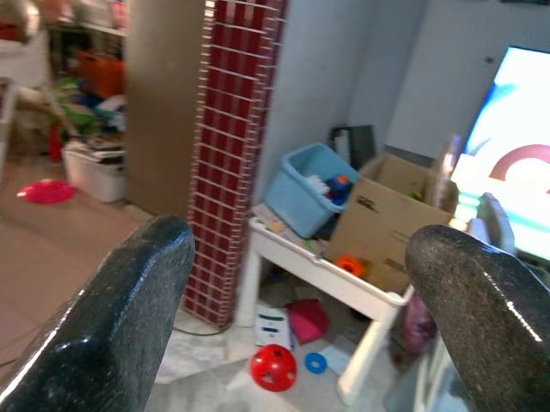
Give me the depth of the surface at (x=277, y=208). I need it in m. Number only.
1.101
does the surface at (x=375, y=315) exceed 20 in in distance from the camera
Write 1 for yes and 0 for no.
1
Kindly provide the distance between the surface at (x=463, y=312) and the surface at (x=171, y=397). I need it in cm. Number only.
106.1
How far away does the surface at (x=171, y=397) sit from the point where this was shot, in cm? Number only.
95.0
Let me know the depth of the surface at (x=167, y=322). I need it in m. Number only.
0.082
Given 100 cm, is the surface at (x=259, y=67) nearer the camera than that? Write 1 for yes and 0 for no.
1
